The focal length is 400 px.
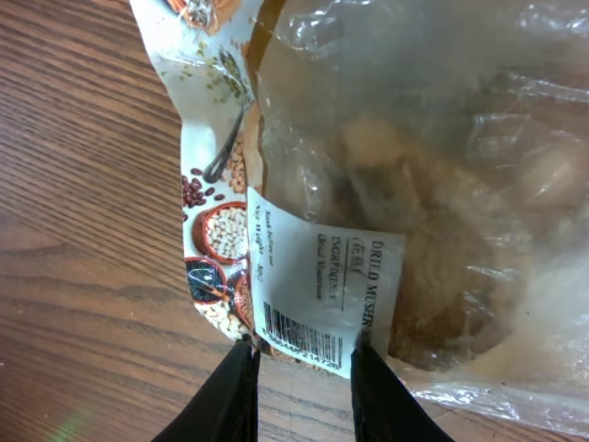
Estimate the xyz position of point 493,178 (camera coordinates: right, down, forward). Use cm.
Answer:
(5.3, -1.1, 10.3)

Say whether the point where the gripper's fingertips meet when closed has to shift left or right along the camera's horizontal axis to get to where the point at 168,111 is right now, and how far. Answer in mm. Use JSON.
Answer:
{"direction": "left", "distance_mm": 44}

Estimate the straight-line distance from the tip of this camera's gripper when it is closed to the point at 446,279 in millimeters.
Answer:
47

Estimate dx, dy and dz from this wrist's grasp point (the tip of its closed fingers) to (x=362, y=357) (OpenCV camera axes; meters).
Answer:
(0.010, -0.005, -0.010)

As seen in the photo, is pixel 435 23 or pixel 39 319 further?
pixel 39 319

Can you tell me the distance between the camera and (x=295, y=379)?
0.15m

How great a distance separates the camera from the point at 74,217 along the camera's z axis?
0.514 feet

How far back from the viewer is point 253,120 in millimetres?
109

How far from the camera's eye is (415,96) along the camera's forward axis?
0.10m

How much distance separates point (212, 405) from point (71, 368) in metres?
0.16

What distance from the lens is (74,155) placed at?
14.5 cm

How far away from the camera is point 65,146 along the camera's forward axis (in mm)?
145

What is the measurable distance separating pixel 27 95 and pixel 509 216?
161 millimetres

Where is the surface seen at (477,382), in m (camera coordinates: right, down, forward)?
(0.058, 0.051, 0.123)

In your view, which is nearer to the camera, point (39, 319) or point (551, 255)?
point (551, 255)

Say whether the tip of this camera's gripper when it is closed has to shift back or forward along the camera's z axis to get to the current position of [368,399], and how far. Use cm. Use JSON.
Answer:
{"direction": "back", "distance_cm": 2.0}

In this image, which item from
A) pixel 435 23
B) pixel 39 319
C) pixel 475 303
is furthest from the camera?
pixel 39 319

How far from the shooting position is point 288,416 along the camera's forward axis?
0.527 ft

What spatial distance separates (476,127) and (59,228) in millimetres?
155

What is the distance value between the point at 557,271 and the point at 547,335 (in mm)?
21

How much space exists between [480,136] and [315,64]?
4.7cm

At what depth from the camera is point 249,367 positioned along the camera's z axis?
7.9cm

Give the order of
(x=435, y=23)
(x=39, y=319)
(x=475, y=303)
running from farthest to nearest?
(x=39, y=319)
(x=475, y=303)
(x=435, y=23)

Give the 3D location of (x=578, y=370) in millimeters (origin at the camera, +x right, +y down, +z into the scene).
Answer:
(84, 44, 113)

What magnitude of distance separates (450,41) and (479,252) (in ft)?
0.19

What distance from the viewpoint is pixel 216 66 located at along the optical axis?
112 millimetres
